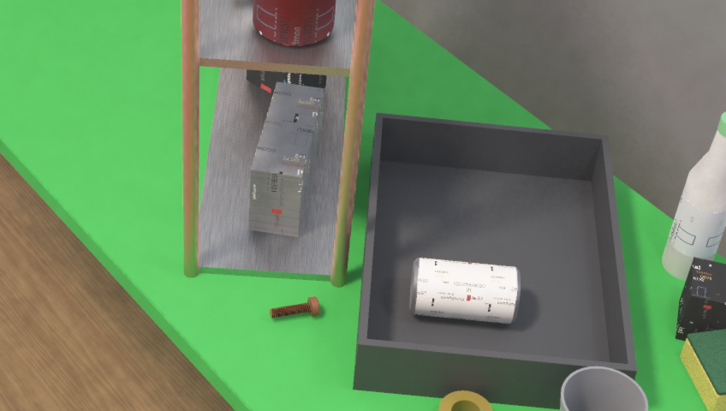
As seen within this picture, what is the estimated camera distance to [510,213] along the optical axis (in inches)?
68.63

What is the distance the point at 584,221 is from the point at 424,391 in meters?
0.369

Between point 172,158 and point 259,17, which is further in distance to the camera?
point 172,158

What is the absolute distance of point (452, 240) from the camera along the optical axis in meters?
1.698

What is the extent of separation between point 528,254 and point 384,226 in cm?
18.1

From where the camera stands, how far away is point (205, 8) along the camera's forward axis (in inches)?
58.27

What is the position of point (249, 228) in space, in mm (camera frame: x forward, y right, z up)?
(1668, -138, -28)

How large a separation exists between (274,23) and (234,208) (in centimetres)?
34.4

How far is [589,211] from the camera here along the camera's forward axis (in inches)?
69.21

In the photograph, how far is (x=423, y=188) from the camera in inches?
69.48

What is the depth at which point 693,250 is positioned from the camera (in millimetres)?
1648

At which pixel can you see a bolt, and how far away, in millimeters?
[297,308], 1574 millimeters

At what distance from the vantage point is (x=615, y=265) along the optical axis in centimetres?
158.7

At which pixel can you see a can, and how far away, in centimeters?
(465, 290), 155.5 centimeters

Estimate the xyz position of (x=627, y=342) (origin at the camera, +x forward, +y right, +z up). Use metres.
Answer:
(1.494, 0.288, -0.150)

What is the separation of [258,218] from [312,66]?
11.60 inches

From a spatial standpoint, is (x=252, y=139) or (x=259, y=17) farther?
(x=252, y=139)

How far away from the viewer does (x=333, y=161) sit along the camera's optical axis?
1.779 metres

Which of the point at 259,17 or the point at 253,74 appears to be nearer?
the point at 259,17
